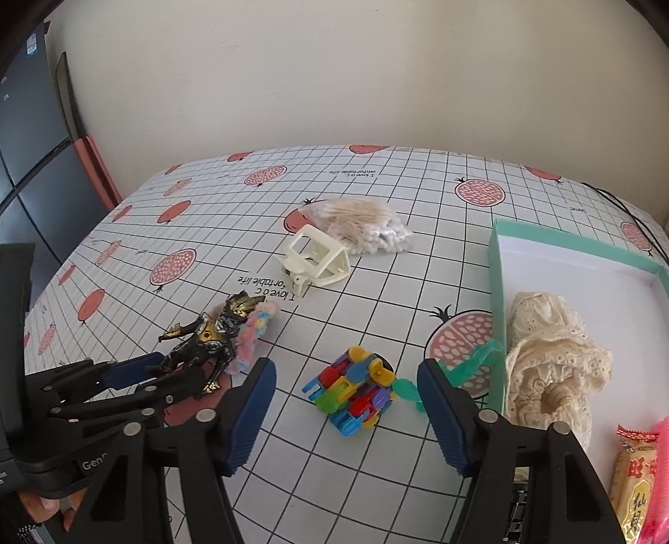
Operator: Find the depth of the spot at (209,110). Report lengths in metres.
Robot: 0.560 m
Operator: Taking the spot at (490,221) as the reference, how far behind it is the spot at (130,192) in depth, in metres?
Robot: 0.840 m
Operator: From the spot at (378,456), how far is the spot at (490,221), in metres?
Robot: 0.239 m
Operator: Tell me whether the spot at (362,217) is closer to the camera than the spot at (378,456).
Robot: No
